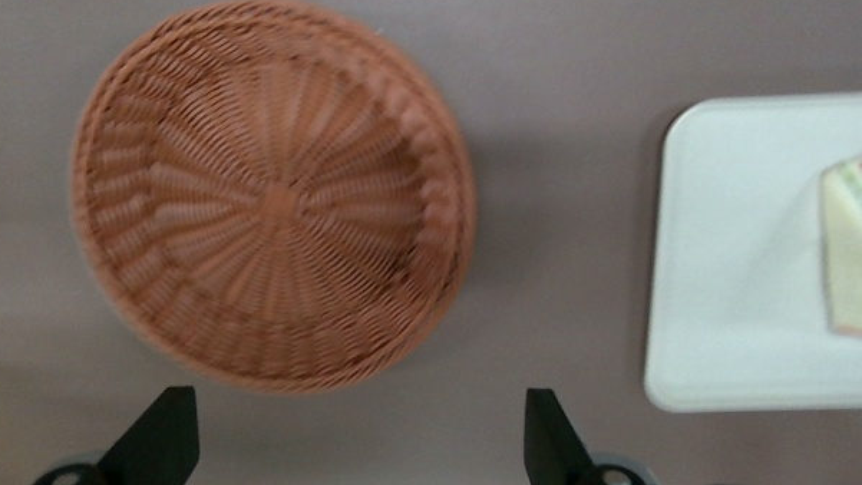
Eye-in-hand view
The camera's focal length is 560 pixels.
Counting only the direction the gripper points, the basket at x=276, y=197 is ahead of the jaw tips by 11.2 in.
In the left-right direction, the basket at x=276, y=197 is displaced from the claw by 3.5 in to the left.
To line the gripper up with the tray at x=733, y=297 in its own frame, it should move 11.3 in to the right and 2.5 in down.
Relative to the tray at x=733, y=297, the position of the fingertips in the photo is lower.
